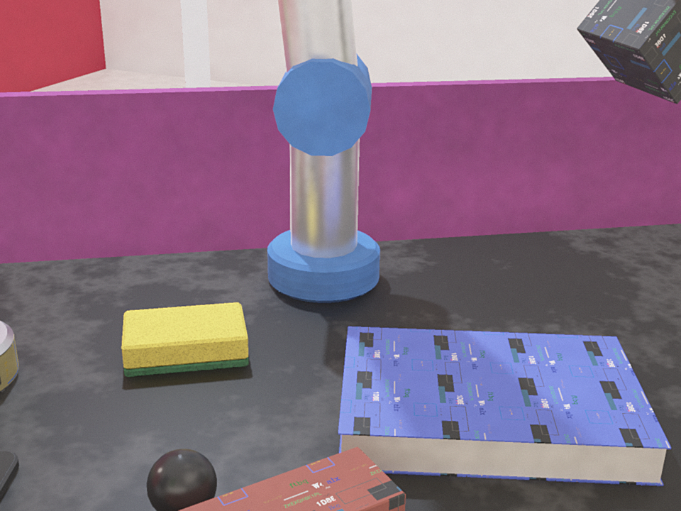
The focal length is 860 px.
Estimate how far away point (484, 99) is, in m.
1.02
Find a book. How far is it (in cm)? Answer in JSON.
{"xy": [499, 407], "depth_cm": 55.2}
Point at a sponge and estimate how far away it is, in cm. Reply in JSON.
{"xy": [184, 339], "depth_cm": 63.2}
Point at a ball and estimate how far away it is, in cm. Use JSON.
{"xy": [181, 480], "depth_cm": 47.2}
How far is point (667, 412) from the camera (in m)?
0.60
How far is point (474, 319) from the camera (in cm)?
72.1
